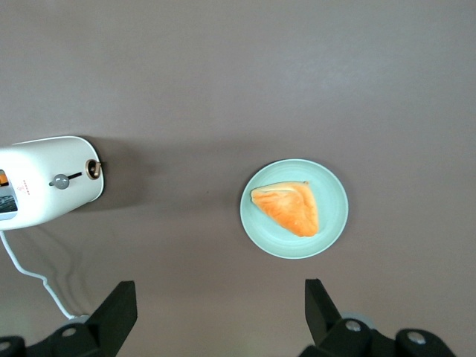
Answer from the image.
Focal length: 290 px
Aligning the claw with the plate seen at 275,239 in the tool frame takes 7.5 cm right and 11.9 cm down.
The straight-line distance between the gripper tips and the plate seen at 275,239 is 42.5 cm.
